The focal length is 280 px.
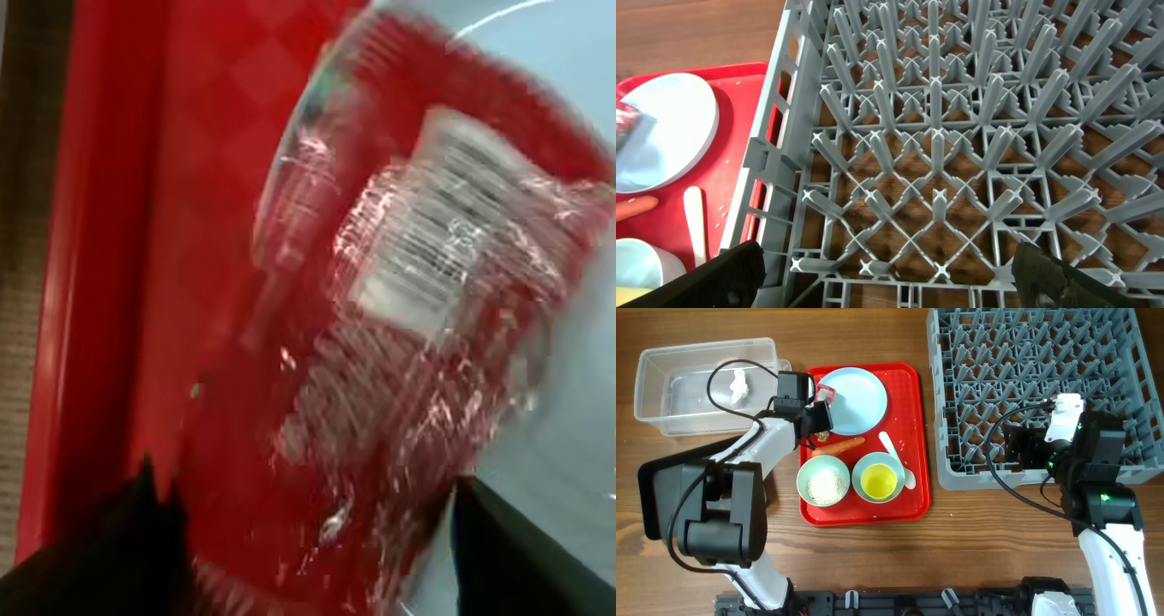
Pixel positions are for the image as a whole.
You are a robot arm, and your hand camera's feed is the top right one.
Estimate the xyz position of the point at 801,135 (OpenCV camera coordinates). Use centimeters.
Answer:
(-9.9, -2.0, 31.9)

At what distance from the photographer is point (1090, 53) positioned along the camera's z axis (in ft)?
0.913

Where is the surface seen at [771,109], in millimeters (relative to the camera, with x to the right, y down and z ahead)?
(-111, -42, 265)

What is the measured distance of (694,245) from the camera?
0.317 meters

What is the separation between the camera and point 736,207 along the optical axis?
0.725ft

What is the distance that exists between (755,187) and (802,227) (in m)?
0.078

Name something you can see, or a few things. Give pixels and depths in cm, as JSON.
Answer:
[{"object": "dishwasher rack", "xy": [958, 129], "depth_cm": 31.8}]

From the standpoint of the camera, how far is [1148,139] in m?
0.215

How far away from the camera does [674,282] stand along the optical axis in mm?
64

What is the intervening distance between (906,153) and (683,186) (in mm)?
291

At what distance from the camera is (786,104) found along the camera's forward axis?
0.965 feet

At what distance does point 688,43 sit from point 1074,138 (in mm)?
583

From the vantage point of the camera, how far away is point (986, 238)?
0.890 ft

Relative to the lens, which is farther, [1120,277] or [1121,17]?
[1121,17]

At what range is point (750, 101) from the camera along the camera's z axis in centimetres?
39.5

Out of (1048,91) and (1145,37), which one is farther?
(1145,37)

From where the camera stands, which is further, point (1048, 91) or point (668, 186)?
point (668, 186)

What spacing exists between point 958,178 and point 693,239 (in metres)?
0.309
